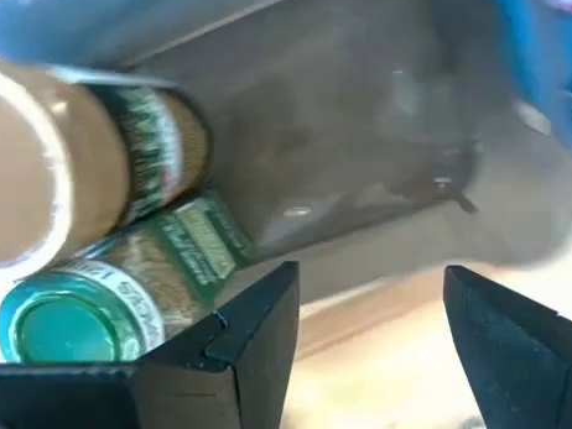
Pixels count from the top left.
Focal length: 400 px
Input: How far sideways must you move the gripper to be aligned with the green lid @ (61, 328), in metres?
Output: Around 0.09m left.
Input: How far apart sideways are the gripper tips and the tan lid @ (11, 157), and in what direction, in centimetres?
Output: 9cm left, more or less.
